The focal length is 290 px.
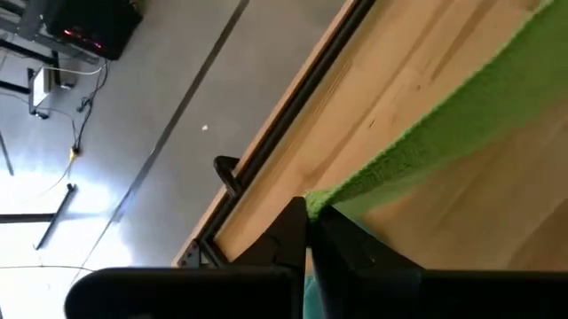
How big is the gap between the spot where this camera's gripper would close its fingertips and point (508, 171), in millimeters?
309

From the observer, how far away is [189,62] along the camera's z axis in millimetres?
1910

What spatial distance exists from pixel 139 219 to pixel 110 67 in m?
1.374

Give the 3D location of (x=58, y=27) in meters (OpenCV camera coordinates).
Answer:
(-1.680, -0.994, 2.092)

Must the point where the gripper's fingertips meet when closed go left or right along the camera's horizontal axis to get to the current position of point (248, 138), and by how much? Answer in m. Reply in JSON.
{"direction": "left", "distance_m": 0.214}

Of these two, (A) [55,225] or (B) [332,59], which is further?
(A) [55,225]

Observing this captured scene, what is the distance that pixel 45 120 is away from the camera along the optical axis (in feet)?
9.524

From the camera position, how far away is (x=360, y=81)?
413 millimetres

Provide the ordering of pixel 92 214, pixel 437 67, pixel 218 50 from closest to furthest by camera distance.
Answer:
pixel 437 67 → pixel 218 50 → pixel 92 214

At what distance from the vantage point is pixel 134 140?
6.899 ft

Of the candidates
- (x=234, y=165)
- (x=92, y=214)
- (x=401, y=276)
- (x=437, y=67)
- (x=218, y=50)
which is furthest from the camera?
(x=92, y=214)

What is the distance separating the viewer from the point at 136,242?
6.344ft

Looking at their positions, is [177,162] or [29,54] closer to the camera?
[177,162]

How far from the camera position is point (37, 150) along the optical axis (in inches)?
113.85

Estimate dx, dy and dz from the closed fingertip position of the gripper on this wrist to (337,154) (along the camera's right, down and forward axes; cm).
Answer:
(6.4, -3.1, 30.7)

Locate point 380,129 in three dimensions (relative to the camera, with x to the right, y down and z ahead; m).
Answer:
(0.127, -0.045, 0.389)

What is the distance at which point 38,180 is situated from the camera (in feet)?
9.180

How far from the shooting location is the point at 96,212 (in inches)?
87.66

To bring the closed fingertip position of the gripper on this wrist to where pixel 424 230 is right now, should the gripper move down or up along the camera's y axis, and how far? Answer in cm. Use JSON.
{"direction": "down", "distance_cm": 6.3}

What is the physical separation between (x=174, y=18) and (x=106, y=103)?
0.925 m

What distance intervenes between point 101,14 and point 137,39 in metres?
0.279

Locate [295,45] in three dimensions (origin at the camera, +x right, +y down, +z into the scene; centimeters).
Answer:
(4.6, -61.3, 149.7)

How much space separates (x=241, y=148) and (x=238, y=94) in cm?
32.3

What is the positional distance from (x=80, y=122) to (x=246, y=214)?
2750mm

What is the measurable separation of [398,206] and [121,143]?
7.565ft

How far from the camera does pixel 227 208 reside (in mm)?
493

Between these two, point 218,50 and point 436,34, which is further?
point 218,50
